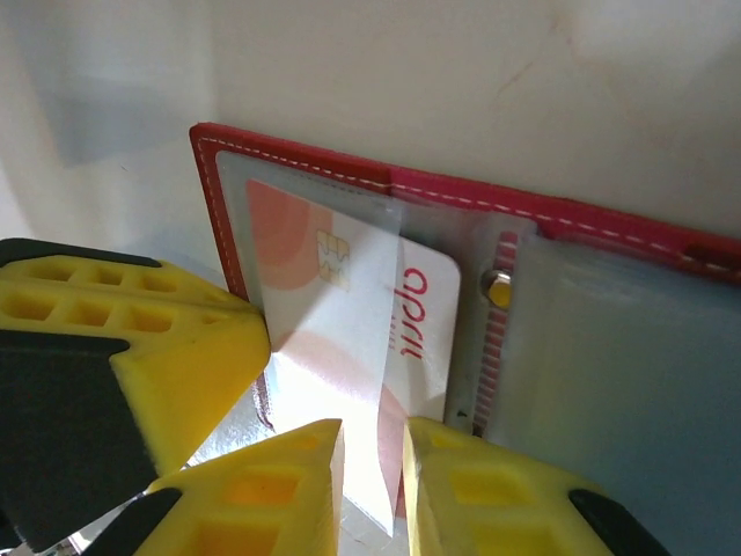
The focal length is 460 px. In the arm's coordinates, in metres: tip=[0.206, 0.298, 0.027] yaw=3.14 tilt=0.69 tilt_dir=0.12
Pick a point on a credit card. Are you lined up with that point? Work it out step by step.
Credit card: at (349, 314)
Going straight down, the gripper lands at: (396, 419)
Error right in the picture ~ -0.012 m
Error up in the picture ~ 0.022 m
Picture right, in the arm's axes = (cos(yaw), sin(yaw)) = (cos(3.14), sin(3.14)) = (-1.000, 0.002)
Picture up, in the arm's axes = (-sin(yaw), cos(yaw)) = (-0.002, -1.000)
Move = error right * picture right + error up * picture up = -0.012 * (-1.000, 0.002) + 0.022 * (-0.002, -1.000) = (0.012, -0.022) m
New position = tip + move = (0.206, 0.298) + (0.012, -0.022) = (0.218, 0.276) m
Distance to move = sqrt(0.012**2 + (-0.022)**2) = 0.025 m
Lined up (within 0.02 m)? 0.025 >= 0.02, so no
